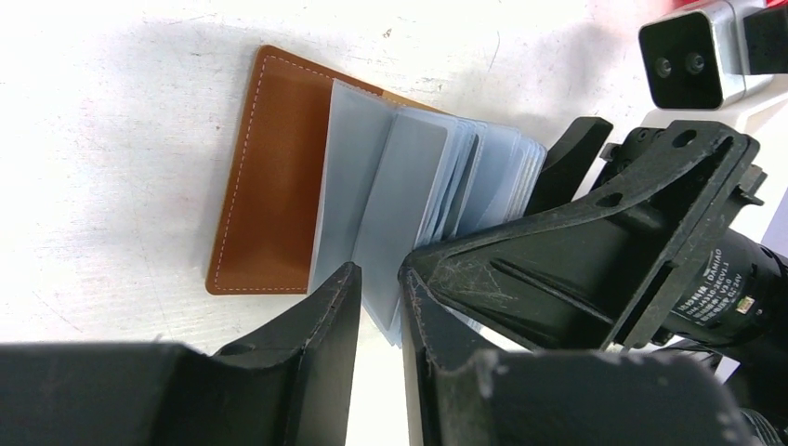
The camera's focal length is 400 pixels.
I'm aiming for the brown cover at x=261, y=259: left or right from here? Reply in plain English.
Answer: To bring the tool in line with the brown cover at x=261, y=259, nudge it left.
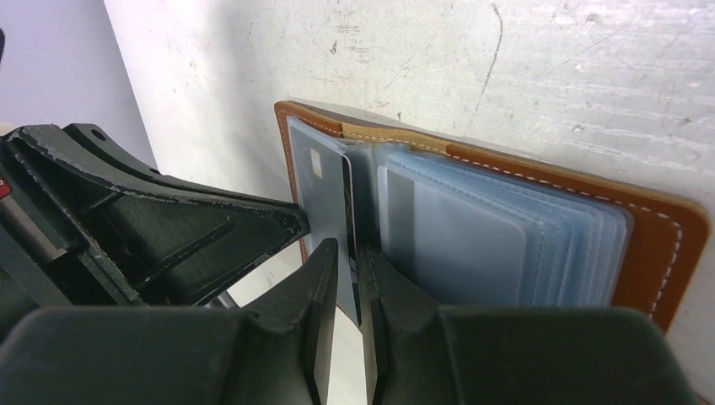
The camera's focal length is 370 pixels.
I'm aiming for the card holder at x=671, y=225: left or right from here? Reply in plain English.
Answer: To bring the tool in line with the card holder at x=671, y=225, nudge it right.
